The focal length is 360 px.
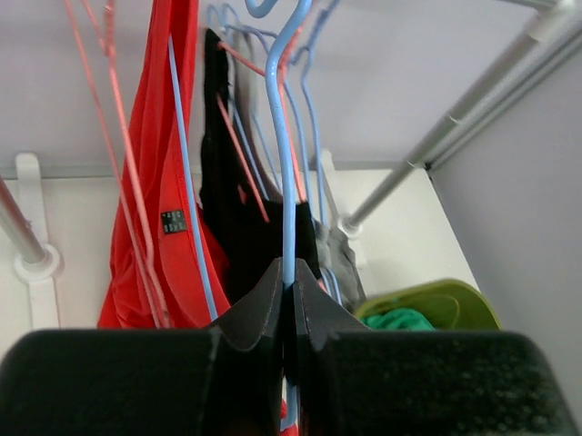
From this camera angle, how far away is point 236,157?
1.274 ft

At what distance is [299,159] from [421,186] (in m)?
0.325

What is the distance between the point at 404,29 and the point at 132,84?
16.07 inches

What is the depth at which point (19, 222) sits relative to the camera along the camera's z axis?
39.5 cm

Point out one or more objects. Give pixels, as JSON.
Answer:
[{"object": "blue wire hanger", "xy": [283, 137]}]

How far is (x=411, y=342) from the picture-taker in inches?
1.29

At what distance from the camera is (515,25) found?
0.588 metres

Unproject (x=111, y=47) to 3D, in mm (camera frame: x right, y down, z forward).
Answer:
(-226, -219, 439)

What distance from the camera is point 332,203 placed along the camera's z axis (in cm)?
75.1

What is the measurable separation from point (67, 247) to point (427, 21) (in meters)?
0.652

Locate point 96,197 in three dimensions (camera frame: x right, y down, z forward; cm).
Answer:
(-33.3, -4.4, 60.1)

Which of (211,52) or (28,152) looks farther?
(28,152)

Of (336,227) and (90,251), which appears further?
(336,227)

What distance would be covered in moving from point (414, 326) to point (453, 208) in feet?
1.485

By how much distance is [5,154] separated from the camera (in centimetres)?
55.2

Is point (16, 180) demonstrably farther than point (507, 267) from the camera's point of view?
No

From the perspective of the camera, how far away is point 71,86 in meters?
0.477

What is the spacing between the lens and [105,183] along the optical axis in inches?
24.32
